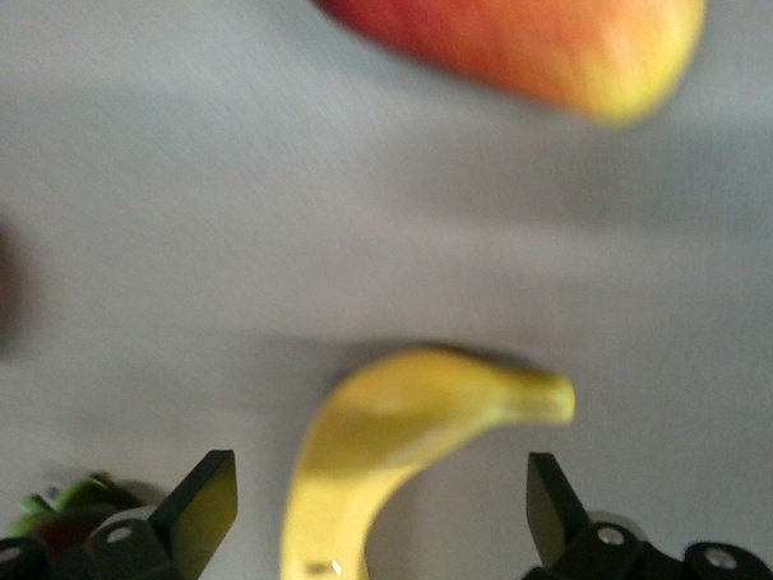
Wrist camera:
To protect a centred gripper from the red-and-yellow apple, on which side should a bumper pad go, right or left?
a. left
b. right
b
If fog creeps into the image from the bottom edge, which of the red-and-yellow apple or the yellow banana is swallowed first?
a. the yellow banana
b. the red-and-yellow apple
a
If the camera had to dodge the red-and-yellow apple, which way should it dodge, left or right?
a. left
b. right
a
